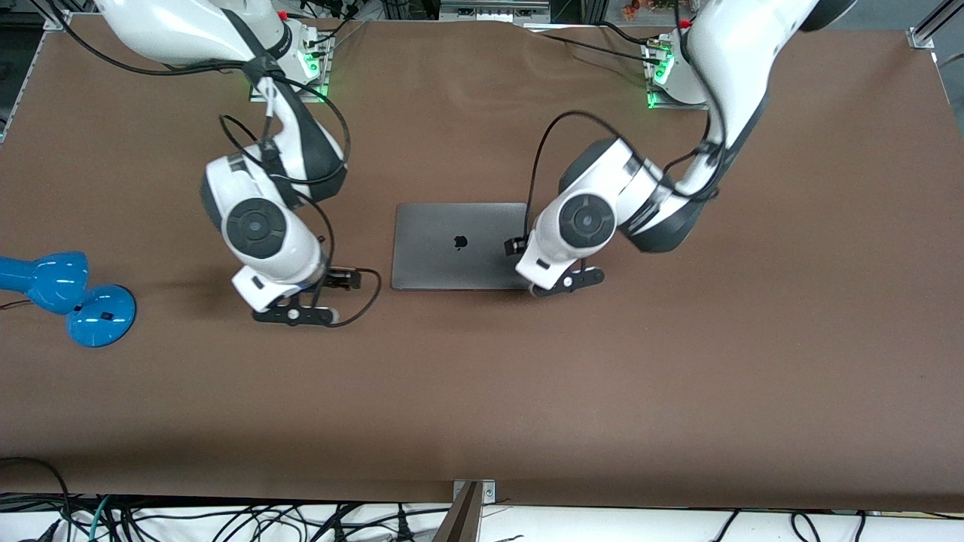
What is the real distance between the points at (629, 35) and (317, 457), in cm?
127.0
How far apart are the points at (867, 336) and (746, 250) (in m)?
0.302
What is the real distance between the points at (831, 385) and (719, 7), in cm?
83.9
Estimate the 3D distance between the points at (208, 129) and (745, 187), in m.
1.323
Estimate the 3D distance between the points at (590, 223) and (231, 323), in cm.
84.5
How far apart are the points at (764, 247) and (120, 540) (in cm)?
146.4
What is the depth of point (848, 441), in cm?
99.5
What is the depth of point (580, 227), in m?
0.590
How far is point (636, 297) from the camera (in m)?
1.089
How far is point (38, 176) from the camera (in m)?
1.188
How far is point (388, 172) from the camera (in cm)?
118.8
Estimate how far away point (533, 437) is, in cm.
99.5
